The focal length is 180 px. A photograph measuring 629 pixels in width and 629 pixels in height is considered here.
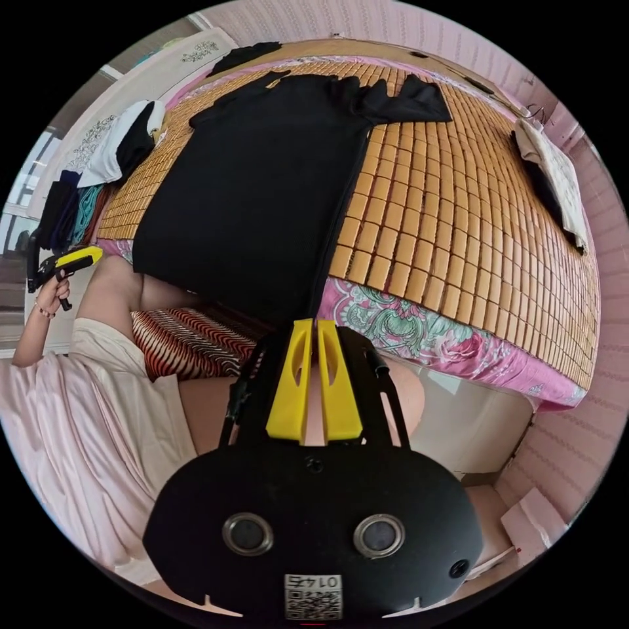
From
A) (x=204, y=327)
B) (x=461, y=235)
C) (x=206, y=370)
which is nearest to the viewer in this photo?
(x=461, y=235)

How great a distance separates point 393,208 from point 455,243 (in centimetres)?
10.8

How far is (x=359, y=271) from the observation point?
0.770 ft

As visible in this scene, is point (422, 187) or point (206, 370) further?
point (206, 370)

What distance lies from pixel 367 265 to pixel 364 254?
1.5cm

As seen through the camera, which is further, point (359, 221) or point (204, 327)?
point (204, 327)

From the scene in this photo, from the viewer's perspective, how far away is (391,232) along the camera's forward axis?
22.7 centimetres

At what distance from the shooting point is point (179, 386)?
28.3 cm

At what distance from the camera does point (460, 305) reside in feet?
0.69

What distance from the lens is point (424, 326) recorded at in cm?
22.9

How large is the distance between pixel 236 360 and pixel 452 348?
40.7 cm

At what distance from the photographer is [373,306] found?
0.24m

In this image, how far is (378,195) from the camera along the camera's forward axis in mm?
230

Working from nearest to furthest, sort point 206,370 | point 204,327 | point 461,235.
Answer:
point 461,235 < point 206,370 < point 204,327

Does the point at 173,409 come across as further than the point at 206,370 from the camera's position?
No

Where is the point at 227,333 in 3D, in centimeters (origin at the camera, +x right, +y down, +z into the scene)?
(-23.3, 3.5, 45.2)

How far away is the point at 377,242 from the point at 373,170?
13.6 centimetres

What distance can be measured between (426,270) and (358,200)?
0.464 ft

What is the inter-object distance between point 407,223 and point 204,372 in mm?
447

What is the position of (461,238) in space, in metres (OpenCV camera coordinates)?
(0.222, -0.123, 0.209)

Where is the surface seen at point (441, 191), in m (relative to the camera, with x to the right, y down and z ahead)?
(0.207, -0.210, 0.213)

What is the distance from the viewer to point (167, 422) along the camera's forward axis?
22.5 cm

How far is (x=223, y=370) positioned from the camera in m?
0.34
